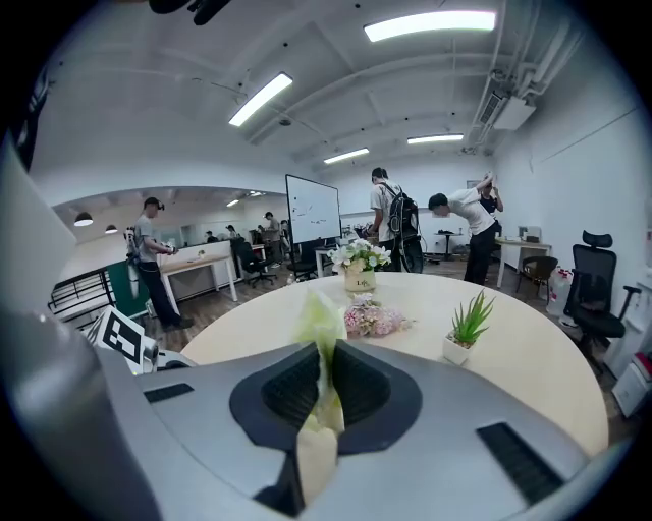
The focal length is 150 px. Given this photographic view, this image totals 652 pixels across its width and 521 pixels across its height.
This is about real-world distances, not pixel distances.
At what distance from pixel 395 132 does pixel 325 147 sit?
6.667 feet

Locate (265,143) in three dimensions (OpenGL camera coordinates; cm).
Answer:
(-180.5, 336.4, -352.8)

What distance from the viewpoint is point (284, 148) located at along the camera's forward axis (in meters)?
3.866

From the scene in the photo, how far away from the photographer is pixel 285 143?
12.101 ft

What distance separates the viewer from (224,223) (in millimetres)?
4056

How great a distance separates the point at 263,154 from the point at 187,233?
9.860ft

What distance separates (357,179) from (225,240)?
169.36 inches

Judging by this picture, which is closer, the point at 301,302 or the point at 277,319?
the point at 277,319

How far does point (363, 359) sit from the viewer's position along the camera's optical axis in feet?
0.237

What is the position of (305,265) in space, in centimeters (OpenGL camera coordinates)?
(-37.1, -3.3, -233.5)

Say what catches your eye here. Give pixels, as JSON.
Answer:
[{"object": "cloth", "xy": [320, 327]}]

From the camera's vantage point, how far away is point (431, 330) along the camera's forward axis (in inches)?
12.02

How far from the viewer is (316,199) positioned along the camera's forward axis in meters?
2.346

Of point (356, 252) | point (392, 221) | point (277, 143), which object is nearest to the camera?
point (356, 252)

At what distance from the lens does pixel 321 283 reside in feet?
2.362

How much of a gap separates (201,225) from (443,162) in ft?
23.482

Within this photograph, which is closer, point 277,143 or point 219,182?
point 219,182

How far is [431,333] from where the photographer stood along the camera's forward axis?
0.296m
